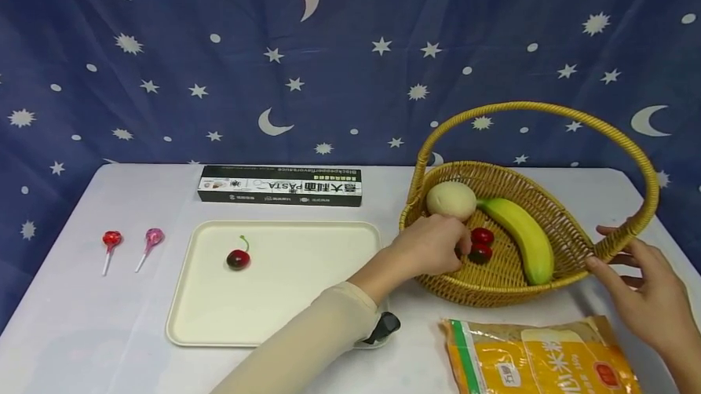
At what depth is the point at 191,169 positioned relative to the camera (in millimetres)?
694

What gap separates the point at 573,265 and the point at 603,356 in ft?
0.434

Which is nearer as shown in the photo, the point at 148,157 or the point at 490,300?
the point at 490,300

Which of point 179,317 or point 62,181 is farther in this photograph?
point 62,181

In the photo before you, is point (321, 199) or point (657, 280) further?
point (321, 199)

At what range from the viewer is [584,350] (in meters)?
0.496

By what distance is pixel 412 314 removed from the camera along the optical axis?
21.40 inches

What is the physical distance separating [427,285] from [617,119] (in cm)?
46.6

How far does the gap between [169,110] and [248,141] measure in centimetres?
14.3

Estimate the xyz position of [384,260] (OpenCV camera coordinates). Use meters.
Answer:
(0.037, 0.080, 0.434)

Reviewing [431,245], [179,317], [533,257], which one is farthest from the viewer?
[533,257]

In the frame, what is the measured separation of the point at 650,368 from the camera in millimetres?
504

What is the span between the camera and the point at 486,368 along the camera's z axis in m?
0.475

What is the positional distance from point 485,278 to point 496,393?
17.3 cm

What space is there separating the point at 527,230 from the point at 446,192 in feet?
0.426

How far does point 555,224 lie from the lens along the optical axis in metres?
0.602

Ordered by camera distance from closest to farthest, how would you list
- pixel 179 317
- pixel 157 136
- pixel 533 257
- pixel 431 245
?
pixel 431 245 → pixel 179 317 → pixel 533 257 → pixel 157 136

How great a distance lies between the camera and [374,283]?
16.07 inches

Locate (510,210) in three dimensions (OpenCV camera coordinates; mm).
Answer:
(248, 23, 618)

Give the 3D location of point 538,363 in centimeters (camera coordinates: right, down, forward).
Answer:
(21.9, 21.8, 47.3)

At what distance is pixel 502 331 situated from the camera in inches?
20.28

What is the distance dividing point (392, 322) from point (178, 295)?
30.4cm

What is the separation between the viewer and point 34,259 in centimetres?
53.5
